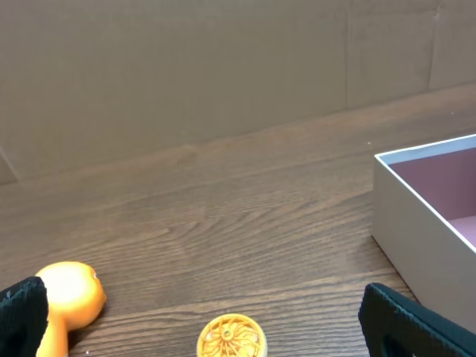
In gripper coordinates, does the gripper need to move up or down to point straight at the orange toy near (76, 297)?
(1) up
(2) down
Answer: (2)
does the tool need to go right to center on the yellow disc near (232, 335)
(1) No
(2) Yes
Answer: (2)
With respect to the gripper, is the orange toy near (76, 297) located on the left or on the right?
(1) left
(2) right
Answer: (1)
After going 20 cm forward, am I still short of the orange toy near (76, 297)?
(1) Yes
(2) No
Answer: (2)
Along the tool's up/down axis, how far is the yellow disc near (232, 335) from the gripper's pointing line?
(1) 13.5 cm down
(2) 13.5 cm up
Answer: (1)
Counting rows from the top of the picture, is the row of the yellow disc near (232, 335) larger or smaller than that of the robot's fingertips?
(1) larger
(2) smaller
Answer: (1)
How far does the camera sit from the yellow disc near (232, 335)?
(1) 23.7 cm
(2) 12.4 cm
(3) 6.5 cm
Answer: (1)
